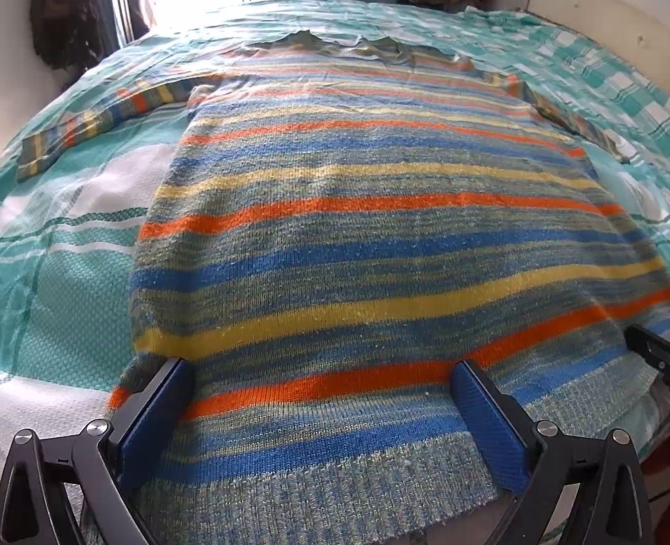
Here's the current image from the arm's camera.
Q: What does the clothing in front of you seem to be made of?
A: Knitted fabric
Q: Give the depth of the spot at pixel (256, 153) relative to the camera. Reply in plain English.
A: In camera coordinates, the spot at pixel (256, 153) has a depth of 155mm.
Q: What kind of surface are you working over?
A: It looks like a bed covered with a teal-and-white checked cloth.
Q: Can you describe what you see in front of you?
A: A long-sleeved sweater with orange, yellow and blue stripes is spread out on a checked cover, with my gripper fingers over its lower edge.
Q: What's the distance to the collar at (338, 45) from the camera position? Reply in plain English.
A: The collar at (338, 45) has a depth from the camera of 349mm.
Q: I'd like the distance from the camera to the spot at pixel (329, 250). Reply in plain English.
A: Looking through the camera, the spot at pixel (329, 250) is about 117mm away.
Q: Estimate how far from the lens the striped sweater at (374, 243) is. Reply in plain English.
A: From the viewpoint of this photo, the striped sweater at (374, 243) is 120mm away.
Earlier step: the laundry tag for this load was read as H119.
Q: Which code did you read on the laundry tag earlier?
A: The laundry tag code was H119.
